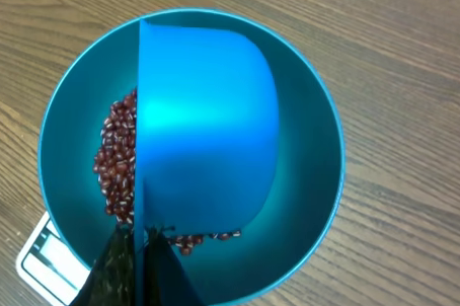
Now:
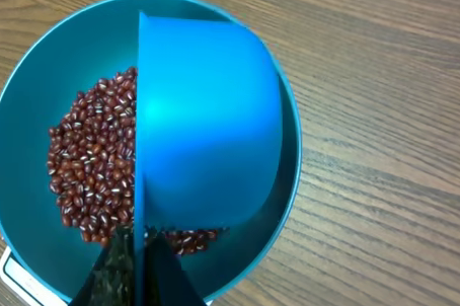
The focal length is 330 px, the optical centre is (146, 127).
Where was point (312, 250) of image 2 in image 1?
[322, 256]
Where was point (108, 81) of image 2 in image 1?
hidden
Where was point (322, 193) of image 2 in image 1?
hidden
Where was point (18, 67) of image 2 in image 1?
[73, 66]
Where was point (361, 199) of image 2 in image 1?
[366, 211]
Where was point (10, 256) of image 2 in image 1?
[30, 251]
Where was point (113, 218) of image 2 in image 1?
hidden
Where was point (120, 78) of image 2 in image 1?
hidden
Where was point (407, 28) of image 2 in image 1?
[409, 62]
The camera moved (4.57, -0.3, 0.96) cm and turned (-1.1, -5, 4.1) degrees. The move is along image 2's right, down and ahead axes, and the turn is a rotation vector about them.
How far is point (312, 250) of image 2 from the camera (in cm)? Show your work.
In image 1: (322, 256)
Lens distortion: small
With the camera's turn undone = (322, 256) rotated by (1.1, 5, -4.1) degrees = (369, 241)
Disparity in x = 369 − 312 = 57 px
Pixels from centre = 369 − 146 = 223 px
Depth = (focal length × move right − pixels from centre × move ahead) ÷ disparity = (330 × 4.57 − 223 × 0.96) ÷ 57 = (1508.1 − 214.08) ÷ 57 = 1294.02 ÷ 57 = 22.7 cm
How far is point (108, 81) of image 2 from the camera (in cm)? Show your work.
In image 1: hidden, so can't triangulate
Estimated depth ≈ 23.5 cm
